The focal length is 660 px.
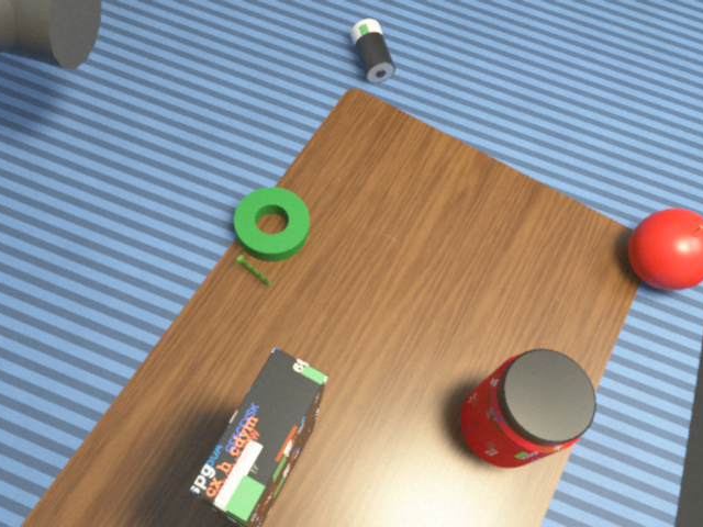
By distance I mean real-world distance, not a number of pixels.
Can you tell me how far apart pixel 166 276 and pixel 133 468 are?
0.559ft

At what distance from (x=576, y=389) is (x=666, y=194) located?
31.6cm

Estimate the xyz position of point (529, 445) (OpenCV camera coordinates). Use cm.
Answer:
(12.7, 13.0, 47.3)

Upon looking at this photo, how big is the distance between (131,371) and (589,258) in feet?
1.451

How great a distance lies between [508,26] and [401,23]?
125 millimetres

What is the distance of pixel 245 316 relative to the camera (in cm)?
58.8

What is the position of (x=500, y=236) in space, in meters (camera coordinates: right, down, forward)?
(0.146, -0.026, 0.650)

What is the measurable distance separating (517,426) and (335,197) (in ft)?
0.956

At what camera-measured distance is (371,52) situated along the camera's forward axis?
692 millimetres

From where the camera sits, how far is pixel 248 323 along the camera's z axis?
0.586 meters

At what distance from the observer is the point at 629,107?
2.417 feet

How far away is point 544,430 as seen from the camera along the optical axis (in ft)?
1.512

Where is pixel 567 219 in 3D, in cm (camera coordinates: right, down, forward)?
(21.6, -4.5, 66.6)

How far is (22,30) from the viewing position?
0.456 meters

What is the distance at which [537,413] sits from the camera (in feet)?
1.527

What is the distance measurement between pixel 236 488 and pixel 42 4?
1.143ft

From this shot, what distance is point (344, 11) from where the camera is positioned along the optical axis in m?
0.755

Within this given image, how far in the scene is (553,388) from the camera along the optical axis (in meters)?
0.475
